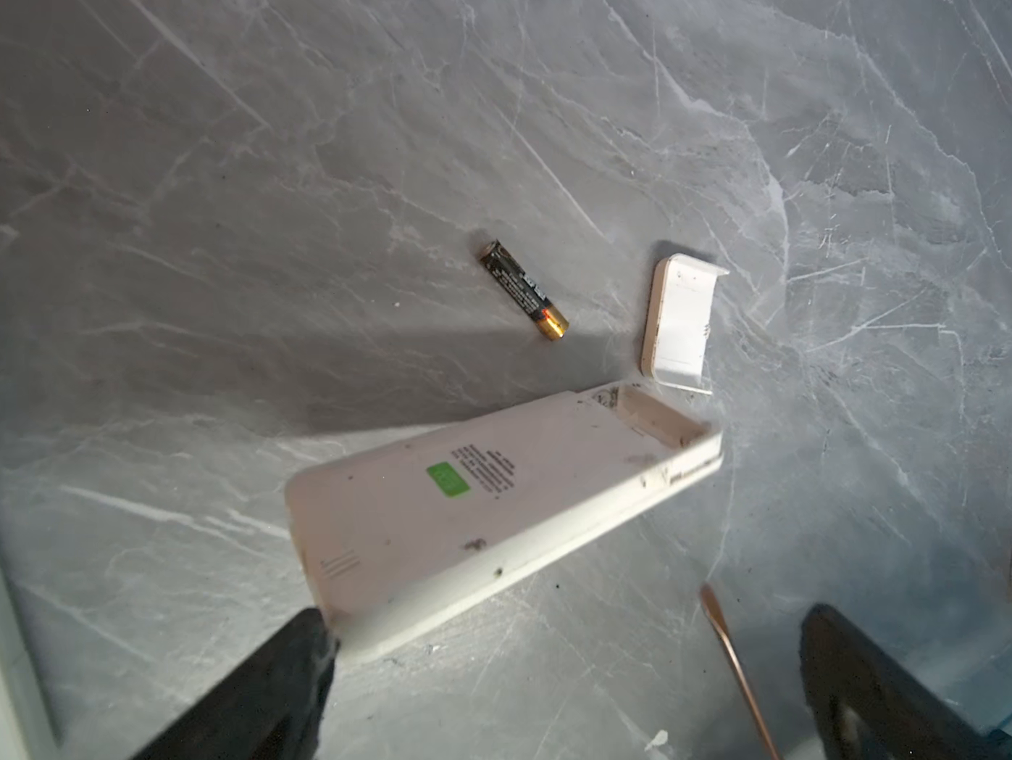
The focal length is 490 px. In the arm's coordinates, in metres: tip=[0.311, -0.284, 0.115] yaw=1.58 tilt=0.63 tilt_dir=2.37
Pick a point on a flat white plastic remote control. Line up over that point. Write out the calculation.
Flat white plastic remote control: at (477, 504)
Where the gripper would land: (511, 578)
Gap right in the picture: about -0.003 m
Gap up in the picture: about 0.013 m
Picture right, in the arm's axes = (cos(yaw), sin(yaw)) = (cos(1.58), sin(1.58)) = (-0.009, 1.000)
Picture up, in the arm's axes = (-sin(yaw), cos(yaw)) = (-1.000, -0.009)
Move = gap right * picture right + gap up * picture up = -0.003 * (-0.009, 1.000) + 0.013 * (-1.000, -0.009) = (-0.013, -0.003) m
Target = tip + move = (0.311, -0.284) + (-0.013, -0.003) = (0.298, -0.287) m
Distance to move = sqrt((-0.013)^2 + (-0.003)^2) = 0.013 m
Lined up before the move (within 0.02 m)? 0.013 < 0.02, so yes
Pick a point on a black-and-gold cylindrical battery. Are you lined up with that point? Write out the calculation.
Black-and-gold cylindrical battery: at (524, 290)
Where the gripper would land: (511, 578)
Gap right in the picture: about 0.032 m
Gap up in the picture: about 0.072 m
Picture right, in the arm's axes = (cos(yaw), sin(yaw)) = (cos(1.58), sin(1.58)) = (-0.009, 1.000)
Picture up, in the arm's axes = (-sin(yaw), cos(yaw)) = (-1.000, -0.009)
Move = gap right * picture right + gap up * picture up = 0.032 * (-0.009, 1.000) + 0.072 * (-1.000, -0.009) = (-0.072, 0.031) m
Target = tip + move = (0.311, -0.284) + (-0.072, 0.031) = (0.239, -0.253) m
Distance to move = sqrt((-0.072)^2 + 0.031^2) = 0.078 m
Lined up (within 0.02 m)? 0.078 >= 0.02, so no
